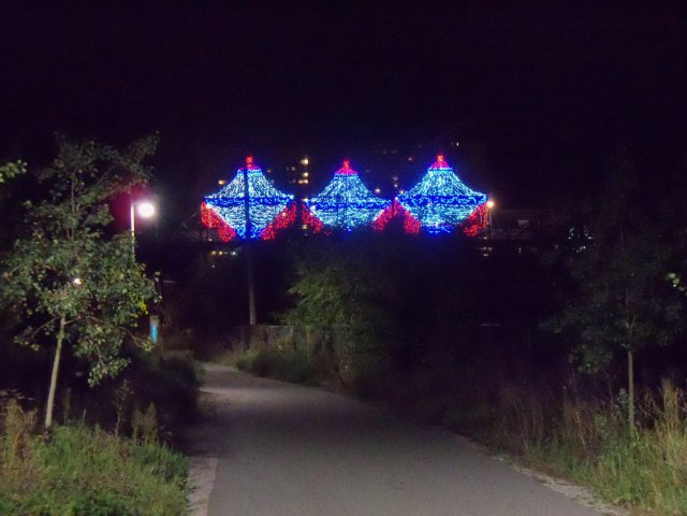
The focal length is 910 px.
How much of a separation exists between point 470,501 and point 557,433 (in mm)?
2921

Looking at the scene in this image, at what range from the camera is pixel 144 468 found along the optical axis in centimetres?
1019

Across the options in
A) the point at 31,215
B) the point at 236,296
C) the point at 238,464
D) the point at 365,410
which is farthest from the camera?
the point at 236,296

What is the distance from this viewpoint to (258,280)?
5238 cm

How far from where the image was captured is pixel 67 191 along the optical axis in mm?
11258

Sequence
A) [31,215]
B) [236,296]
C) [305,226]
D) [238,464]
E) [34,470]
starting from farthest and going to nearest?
[236,296]
[305,226]
[238,464]
[31,215]
[34,470]

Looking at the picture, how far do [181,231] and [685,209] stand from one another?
57.2 metres

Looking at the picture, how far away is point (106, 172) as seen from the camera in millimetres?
11297

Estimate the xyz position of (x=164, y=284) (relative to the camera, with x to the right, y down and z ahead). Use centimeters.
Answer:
(-1203, 177, 6106)

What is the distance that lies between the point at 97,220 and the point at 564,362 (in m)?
10.5

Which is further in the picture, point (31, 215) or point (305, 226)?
point (305, 226)

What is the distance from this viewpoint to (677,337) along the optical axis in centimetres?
1437

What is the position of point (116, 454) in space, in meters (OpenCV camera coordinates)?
(-2.51, 2.17, 10.05)

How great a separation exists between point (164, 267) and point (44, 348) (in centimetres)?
4918

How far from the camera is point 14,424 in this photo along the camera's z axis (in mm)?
9031

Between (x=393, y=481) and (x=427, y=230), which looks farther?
(x=427, y=230)

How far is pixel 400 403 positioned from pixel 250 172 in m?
40.8

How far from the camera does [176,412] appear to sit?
1667cm

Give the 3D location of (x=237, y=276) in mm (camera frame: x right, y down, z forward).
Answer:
(-6355, 1129, 54531)

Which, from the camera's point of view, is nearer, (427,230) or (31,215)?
(31,215)

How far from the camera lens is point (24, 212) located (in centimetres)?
1091

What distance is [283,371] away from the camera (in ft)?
99.2

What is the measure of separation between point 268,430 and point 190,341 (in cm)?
3268
